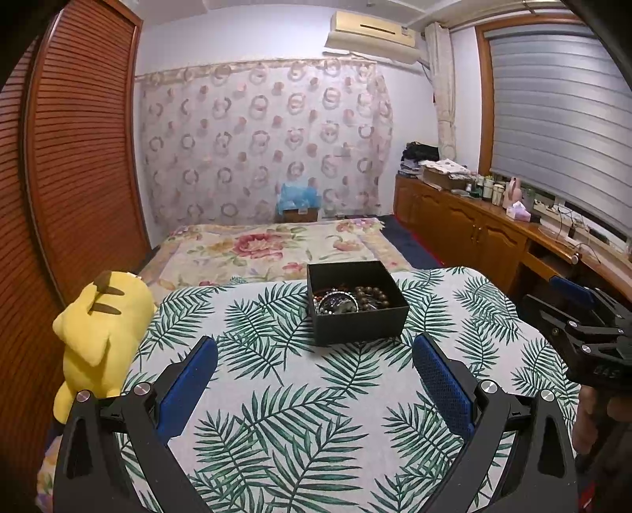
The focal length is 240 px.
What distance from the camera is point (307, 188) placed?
212.2cm

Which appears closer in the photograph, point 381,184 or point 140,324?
point 140,324

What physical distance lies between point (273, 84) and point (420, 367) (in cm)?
225.2

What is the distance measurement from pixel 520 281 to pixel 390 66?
2154mm

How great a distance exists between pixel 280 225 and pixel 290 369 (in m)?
1.26

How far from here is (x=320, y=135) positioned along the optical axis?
1.92m

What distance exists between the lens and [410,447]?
0.617ft

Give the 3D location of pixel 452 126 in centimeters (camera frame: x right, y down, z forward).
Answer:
(125.6, -130.7, 168.3)

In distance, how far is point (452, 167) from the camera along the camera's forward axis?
1587mm

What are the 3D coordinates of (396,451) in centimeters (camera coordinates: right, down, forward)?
(8.3, 18.7, 18.7)

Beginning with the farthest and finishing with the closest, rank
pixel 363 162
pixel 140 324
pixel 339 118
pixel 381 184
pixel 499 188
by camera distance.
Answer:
pixel 381 184 → pixel 363 162 → pixel 339 118 → pixel 499 188 → pixel 140 324

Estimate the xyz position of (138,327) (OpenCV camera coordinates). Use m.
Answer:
(-0.483, 0.160, 0.518)

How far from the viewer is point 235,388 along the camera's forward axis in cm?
25.7

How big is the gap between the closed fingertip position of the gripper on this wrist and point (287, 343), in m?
0.21

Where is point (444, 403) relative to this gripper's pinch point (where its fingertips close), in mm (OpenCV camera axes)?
(50, 18, -56)

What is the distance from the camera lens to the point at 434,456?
0.567 feet

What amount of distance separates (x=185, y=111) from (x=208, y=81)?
330 millimetres

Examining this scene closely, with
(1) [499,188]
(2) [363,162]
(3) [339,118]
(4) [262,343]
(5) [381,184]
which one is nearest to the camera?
(4) [262,343]

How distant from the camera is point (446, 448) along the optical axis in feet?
0.58

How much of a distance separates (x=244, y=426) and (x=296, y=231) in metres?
1.25

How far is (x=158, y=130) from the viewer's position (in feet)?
5.06

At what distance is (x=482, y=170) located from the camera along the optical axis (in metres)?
1.57

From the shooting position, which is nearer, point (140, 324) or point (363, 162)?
point (140, 324)

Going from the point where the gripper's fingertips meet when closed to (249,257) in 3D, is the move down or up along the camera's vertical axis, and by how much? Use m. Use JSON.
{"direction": "up", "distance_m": 0.087}

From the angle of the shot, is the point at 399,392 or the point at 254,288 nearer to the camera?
the point at 399,392

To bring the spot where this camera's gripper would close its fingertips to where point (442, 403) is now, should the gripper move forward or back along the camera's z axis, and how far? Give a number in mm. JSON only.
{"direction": "back", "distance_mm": 55}

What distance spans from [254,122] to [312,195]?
2.784 feet
